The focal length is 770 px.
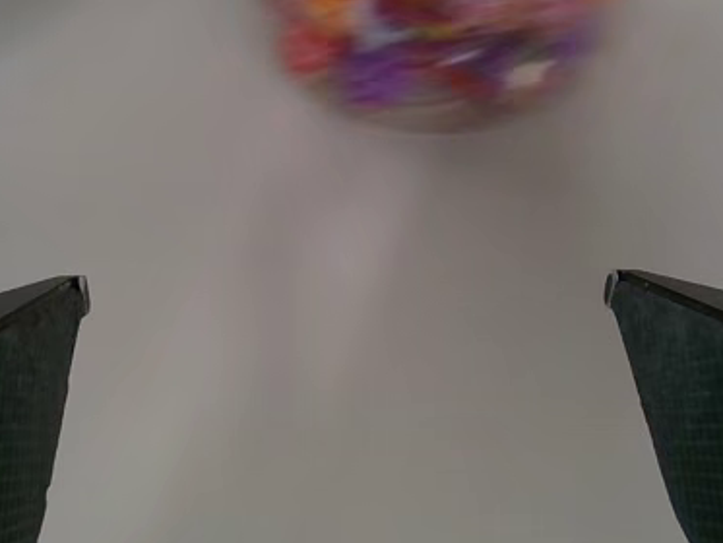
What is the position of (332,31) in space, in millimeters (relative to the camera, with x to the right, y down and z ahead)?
(-10, -77, 240)

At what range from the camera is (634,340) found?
100mm

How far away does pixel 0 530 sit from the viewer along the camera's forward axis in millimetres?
72

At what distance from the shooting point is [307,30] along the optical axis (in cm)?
24.7

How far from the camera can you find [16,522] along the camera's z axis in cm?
7.6

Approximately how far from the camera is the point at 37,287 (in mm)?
91

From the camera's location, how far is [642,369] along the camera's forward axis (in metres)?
0.10

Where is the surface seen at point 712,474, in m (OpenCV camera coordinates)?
(0.035, 0.020, 0.080)

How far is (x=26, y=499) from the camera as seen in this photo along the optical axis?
0.256ft

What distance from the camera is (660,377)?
0.09 metres

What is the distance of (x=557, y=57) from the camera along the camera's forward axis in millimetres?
253

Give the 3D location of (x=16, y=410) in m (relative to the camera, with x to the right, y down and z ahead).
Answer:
(-0.035, 0.014, 0.076)
